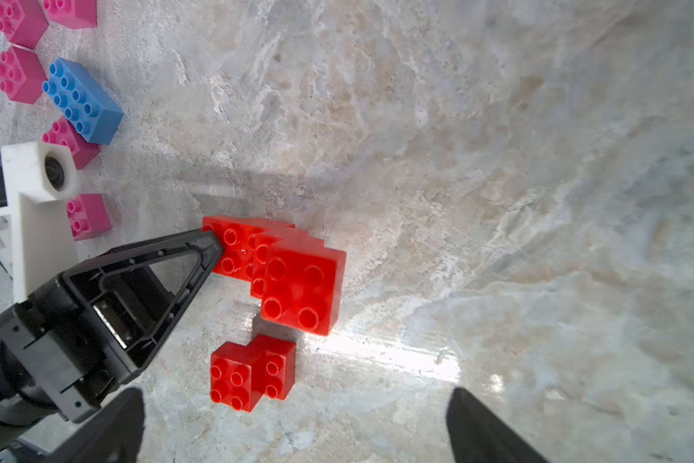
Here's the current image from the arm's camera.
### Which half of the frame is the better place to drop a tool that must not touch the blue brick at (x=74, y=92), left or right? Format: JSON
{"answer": "right"}

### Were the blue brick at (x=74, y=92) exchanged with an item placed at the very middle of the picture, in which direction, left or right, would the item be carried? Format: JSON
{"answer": "left"}

